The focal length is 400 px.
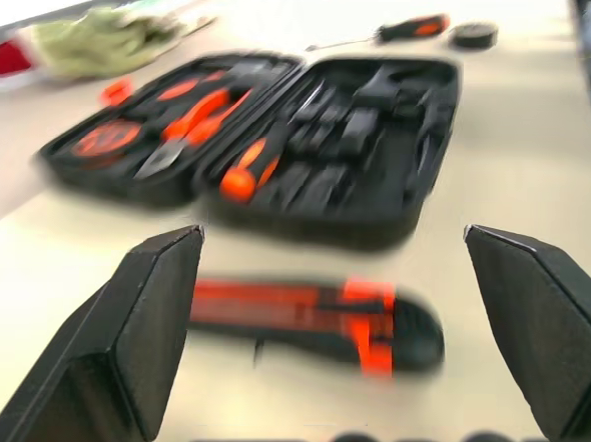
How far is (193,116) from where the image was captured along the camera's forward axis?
31.8 centimetres

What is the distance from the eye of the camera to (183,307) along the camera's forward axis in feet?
0.289

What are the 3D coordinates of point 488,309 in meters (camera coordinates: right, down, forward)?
(0.045, 0.021, 0.091)

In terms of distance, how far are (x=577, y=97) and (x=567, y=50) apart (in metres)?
0.127

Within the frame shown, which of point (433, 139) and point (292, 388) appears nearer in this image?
point (292, 388)

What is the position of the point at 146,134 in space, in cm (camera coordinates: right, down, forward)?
(-11.4, -6.7, 30.6)

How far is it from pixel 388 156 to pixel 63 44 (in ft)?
1.376

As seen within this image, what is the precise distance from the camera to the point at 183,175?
0.252m

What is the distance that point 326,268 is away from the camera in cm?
20.5

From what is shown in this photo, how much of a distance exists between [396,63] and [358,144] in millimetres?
141

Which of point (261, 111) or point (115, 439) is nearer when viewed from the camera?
point (115, 439)

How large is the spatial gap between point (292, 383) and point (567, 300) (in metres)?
0.115

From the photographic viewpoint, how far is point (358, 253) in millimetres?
211

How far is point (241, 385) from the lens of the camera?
158 millimetres

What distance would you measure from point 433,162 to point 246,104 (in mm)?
161

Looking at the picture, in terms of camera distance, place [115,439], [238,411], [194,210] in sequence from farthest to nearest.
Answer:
[194,210], [238,411], [115,439]

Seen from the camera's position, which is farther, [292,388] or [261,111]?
[261,111]

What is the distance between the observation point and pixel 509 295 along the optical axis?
8.2 cm

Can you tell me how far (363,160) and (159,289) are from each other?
0.213m

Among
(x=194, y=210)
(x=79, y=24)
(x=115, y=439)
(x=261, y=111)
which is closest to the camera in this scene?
(x=115, y=439)

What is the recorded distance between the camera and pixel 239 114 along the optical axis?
0.307 m

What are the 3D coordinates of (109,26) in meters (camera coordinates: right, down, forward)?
(-0.220, -0.232, 0.470)

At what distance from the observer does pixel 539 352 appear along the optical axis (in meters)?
0.072
